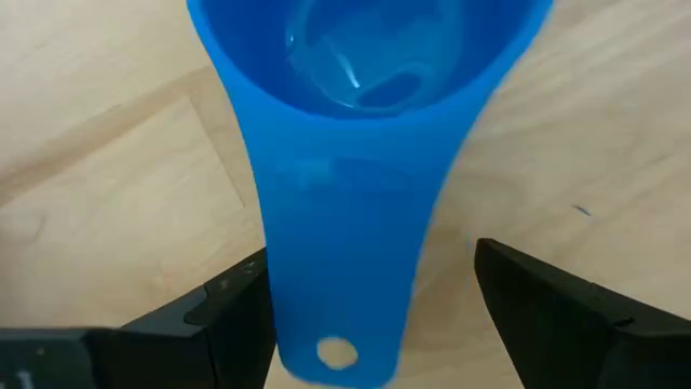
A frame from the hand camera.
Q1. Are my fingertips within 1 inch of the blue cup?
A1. no

